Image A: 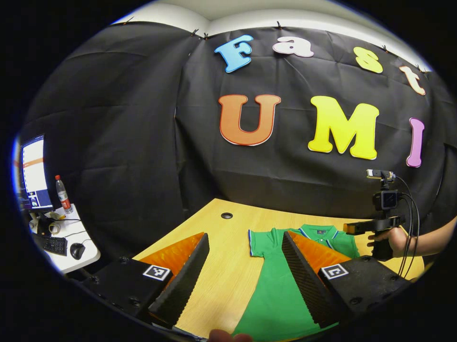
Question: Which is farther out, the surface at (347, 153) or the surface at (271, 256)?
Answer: the surface at (347, 153)

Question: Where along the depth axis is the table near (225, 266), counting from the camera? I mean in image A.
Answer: 0.357 m

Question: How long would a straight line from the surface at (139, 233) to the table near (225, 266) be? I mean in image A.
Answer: 0.628 m

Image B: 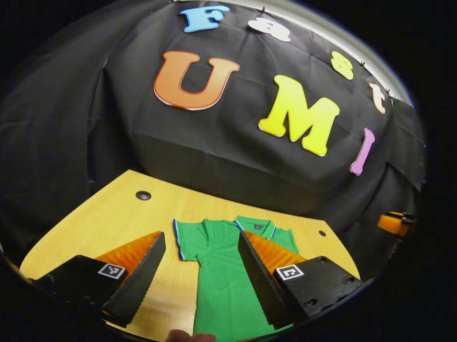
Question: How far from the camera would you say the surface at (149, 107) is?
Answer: 0.467 m

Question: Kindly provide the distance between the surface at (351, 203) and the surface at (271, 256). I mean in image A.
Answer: 0.500 m

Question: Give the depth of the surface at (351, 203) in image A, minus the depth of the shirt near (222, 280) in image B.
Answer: 0.294 m

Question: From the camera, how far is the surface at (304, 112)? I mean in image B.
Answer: 0.523 m

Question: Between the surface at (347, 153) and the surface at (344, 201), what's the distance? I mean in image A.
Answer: 0.256 m

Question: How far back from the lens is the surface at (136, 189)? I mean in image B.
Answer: 0.451 m

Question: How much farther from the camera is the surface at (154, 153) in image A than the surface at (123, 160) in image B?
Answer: 0.191 m

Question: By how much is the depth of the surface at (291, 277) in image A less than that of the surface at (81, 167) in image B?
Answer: 0.143 m

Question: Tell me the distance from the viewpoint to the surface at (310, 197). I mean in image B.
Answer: 0.653 m

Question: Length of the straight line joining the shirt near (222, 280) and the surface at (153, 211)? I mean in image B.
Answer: 0.290 m

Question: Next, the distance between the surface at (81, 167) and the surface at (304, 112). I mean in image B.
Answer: 0.990 m

